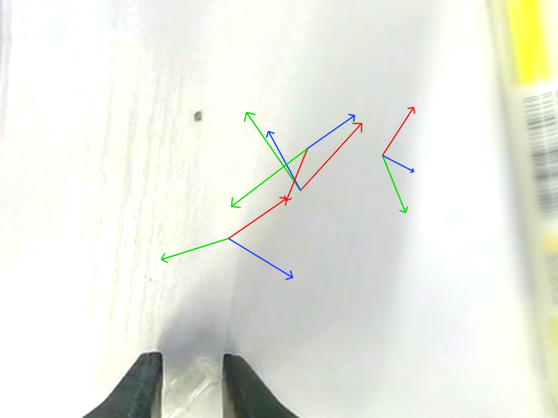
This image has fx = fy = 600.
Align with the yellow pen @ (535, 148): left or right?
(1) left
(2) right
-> (2)
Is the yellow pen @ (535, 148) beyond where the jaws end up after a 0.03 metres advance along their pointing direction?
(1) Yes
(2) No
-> (2)
